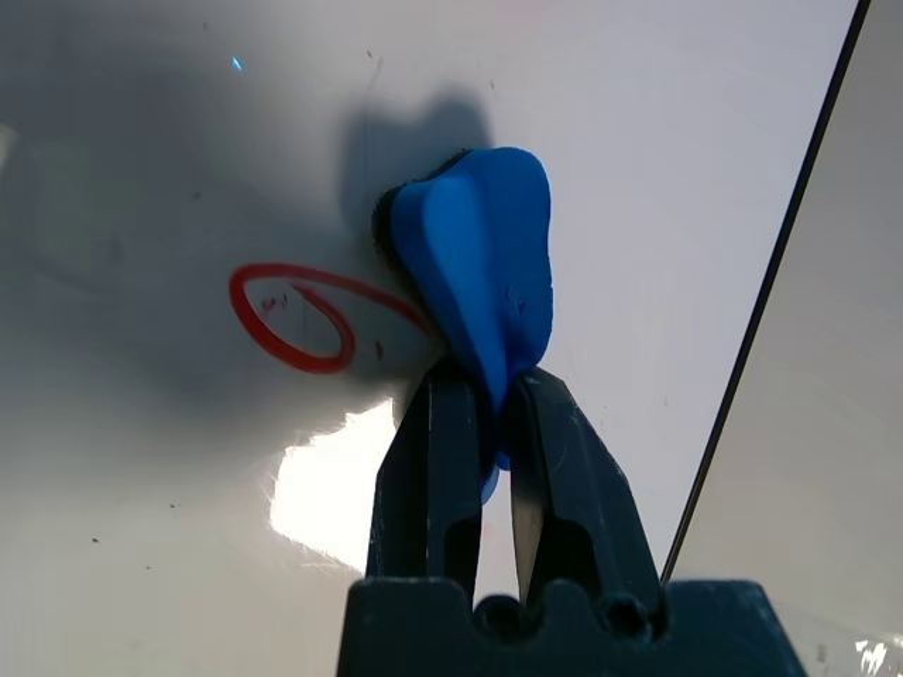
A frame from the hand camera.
<question>how long the blue eraser located at (487, 253) in real life</question>
<answer>42 mm.</answer>
<question>Width across the blue eraser located at (487, 253), please.</question>
<answer>30 mm.</answer>
<question>Estimate how far from the lens the blue eraser located at (487, 253) is.</question>
<answer>108 mm.</answer>
